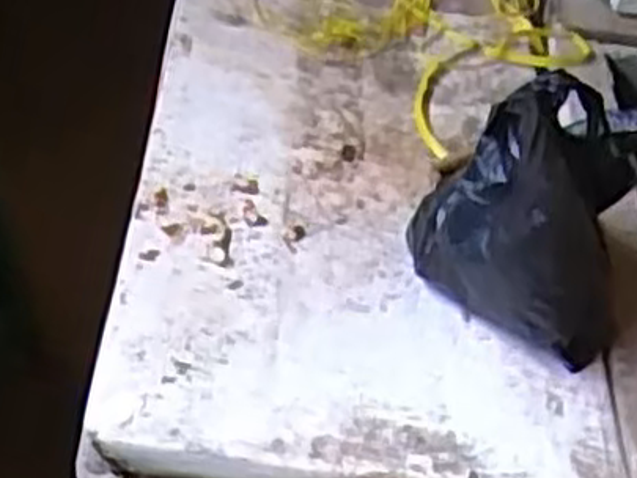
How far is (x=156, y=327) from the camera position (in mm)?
1149

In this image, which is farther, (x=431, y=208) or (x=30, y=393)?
(x=30, y=393)

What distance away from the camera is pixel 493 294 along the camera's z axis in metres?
1.181

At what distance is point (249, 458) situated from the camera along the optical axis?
3.440ft

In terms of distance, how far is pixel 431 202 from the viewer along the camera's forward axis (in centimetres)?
125.2

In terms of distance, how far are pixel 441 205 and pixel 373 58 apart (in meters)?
0.414

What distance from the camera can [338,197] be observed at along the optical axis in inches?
52.70

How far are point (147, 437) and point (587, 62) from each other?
0.936 meters

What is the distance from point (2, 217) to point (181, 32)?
17.66 inches

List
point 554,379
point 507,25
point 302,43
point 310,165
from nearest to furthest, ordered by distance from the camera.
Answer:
point 554,379 < point 310,165 < point 302,43 < point 507,25

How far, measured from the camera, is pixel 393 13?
1.624 meters

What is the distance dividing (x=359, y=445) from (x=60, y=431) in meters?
0.877

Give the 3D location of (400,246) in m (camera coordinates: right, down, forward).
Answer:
(0.095, 0.008, 1.285)

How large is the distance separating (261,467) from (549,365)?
1.113ft

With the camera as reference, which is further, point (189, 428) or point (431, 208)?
point (431, 208)

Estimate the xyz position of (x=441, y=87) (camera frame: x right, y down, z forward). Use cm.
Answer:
(16.9, -21.0, 152.0)

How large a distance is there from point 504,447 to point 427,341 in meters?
0.141

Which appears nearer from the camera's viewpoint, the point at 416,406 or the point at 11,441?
the point at 416,406

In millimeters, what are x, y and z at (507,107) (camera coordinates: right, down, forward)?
(188, -131, 1103)

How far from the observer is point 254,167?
4.397 feet

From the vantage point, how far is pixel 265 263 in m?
1.231

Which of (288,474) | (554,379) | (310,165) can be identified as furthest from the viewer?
(310,165)

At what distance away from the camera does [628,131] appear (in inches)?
44.69
